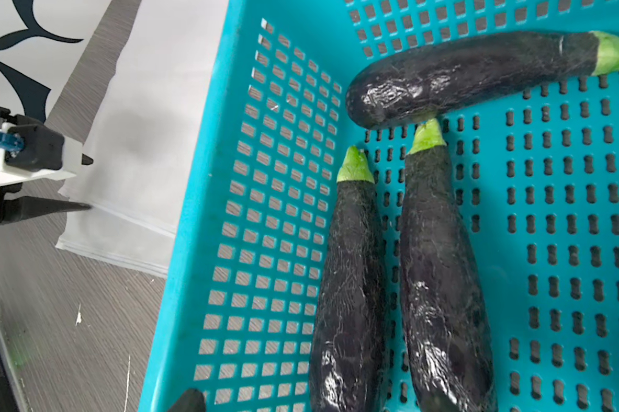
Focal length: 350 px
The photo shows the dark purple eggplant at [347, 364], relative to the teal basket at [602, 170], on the left.
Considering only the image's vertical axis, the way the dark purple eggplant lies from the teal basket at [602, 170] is down.
